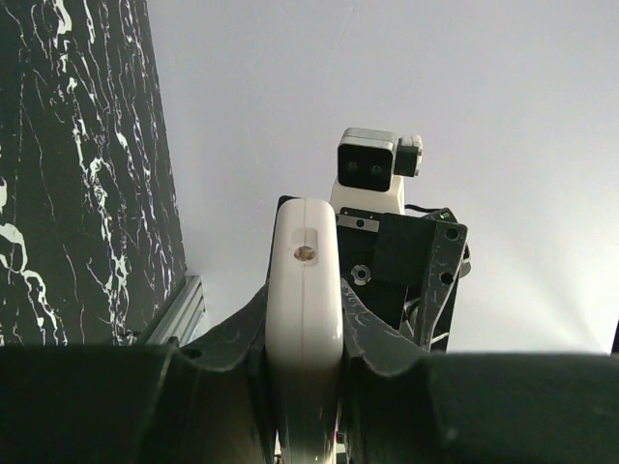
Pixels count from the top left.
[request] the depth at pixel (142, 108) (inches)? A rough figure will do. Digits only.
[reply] 21
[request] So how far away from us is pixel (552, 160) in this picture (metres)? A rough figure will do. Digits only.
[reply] 0.74
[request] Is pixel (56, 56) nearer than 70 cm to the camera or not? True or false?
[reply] True.
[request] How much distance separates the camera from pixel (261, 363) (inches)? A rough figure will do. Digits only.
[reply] 3
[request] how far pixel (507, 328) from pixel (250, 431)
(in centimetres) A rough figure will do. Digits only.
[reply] 92
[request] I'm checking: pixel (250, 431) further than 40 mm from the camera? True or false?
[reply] True.
